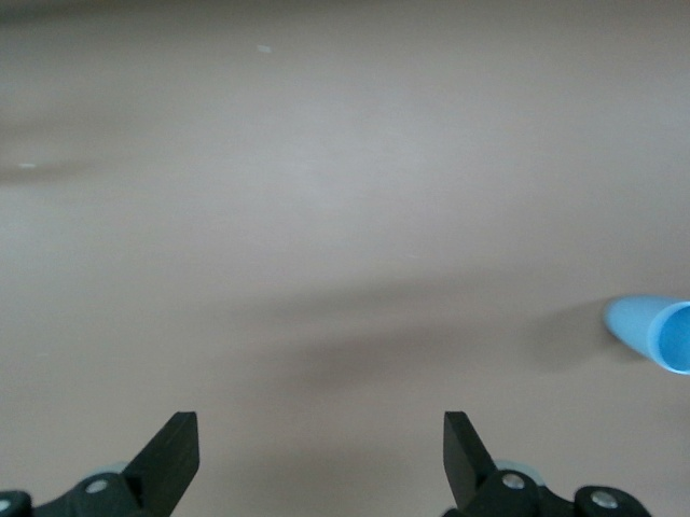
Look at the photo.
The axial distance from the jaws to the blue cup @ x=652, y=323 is 10.7 in.
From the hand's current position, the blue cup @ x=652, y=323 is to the right.
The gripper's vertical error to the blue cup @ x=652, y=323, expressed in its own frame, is 1.0 in down.
